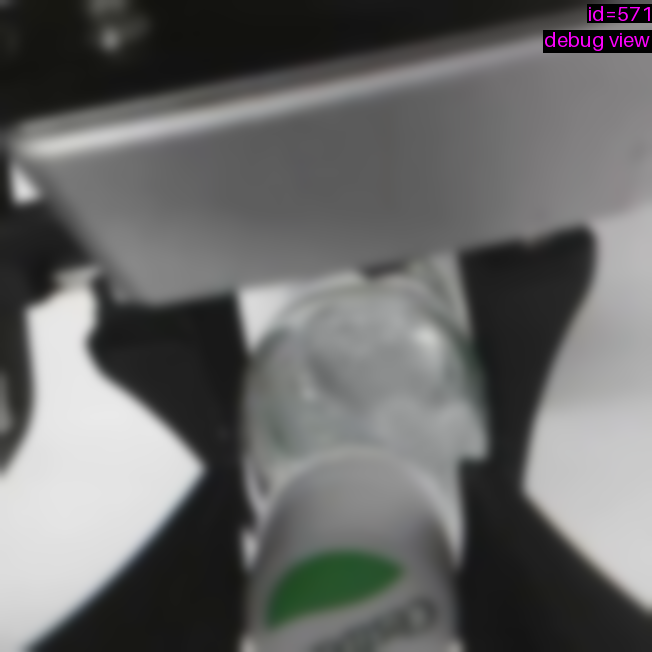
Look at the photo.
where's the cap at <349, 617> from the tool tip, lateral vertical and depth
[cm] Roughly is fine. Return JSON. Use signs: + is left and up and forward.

{"left_cm": 0, "up_cm": 0, "forward_cm": -2}

